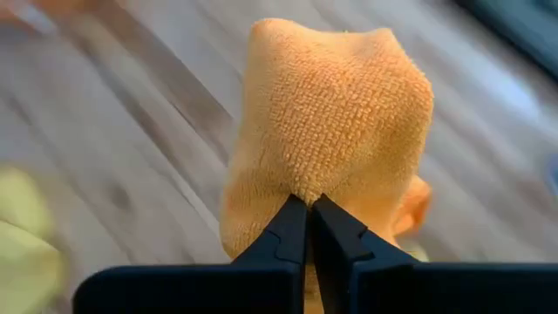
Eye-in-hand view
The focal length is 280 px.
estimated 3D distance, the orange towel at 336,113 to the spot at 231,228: 2.4 inches
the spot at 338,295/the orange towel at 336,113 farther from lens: The orange towel at 336,113
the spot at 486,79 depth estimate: 13.8 inches
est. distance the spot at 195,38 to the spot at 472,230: 15.7 inches
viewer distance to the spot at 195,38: 14.3 inches
